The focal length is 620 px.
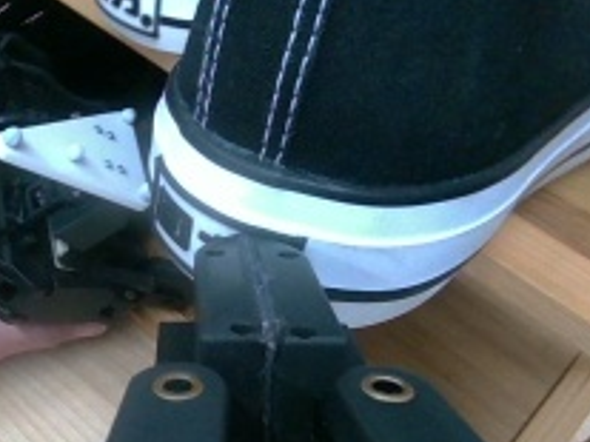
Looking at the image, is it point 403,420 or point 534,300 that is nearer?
point 403,420

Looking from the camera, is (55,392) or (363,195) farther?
(55,392)

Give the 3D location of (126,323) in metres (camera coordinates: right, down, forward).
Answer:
(-0.099, 0.060, 0.351)

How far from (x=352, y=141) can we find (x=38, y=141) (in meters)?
0.128

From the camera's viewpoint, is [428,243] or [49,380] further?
[49,380]

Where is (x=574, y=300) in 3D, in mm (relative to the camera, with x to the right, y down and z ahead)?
(66, 20, 162)

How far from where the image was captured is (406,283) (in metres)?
0.151

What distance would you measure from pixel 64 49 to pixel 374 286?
0.942ft

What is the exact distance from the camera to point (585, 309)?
16.1 cm

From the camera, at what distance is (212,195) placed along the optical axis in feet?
0.487

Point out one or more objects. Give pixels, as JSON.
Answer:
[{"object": "black-and-white canvas sneaker", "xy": [437, 92]}]

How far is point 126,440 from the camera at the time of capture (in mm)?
61

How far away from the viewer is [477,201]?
0.491ft

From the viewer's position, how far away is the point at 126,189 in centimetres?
24.1

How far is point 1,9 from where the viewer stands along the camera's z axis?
0.371 m

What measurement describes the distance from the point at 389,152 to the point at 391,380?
0.236ft

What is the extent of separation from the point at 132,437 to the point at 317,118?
90mm

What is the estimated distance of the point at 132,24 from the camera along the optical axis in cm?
19.7
